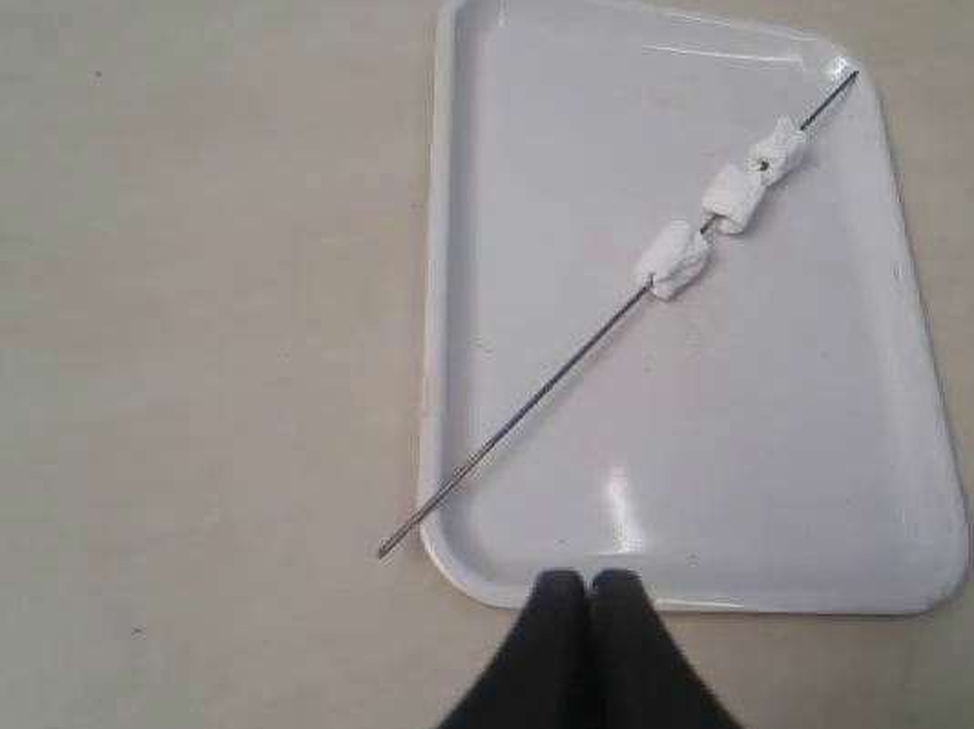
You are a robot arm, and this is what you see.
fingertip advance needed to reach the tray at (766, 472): 8 in
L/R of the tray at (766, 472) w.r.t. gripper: right
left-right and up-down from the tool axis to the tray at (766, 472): right: 3 in, then down: 3 in
